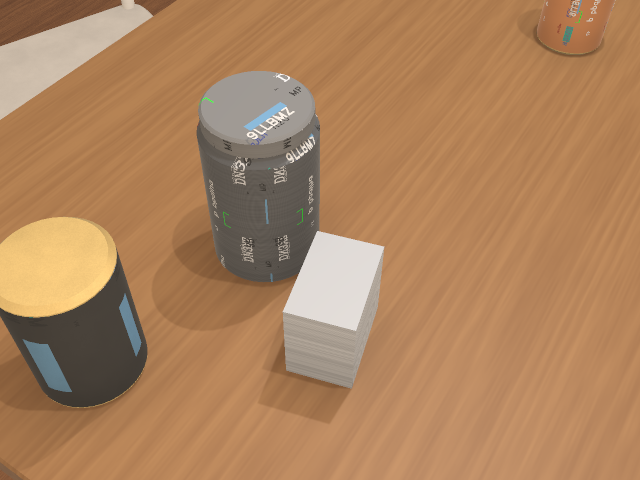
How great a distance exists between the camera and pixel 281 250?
50.5 centimetres

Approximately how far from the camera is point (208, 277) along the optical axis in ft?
1.768

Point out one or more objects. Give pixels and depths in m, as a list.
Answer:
- block (332,308): 0.436 m

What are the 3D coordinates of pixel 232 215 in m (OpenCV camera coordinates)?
(-0.059, -0.017, 0.481)

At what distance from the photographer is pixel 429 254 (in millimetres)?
555

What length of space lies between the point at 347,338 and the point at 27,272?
189 mm

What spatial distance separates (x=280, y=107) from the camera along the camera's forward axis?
1.487ft

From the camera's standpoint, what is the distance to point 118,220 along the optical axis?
577 millimetres

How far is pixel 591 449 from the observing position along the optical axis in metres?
0.449

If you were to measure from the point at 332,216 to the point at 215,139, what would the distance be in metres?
0.165

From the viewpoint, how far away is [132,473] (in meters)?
0.437

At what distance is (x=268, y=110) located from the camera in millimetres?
451

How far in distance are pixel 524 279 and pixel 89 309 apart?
0.316 m

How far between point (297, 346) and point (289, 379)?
3.5cm

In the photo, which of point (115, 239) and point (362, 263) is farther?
point (115, 239)

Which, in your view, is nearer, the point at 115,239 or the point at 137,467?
the point at 137,467

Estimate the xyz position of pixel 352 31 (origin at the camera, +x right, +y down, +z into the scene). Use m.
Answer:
(0.035, -0.222, 0.761)

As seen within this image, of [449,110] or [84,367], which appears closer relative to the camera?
[84,367]
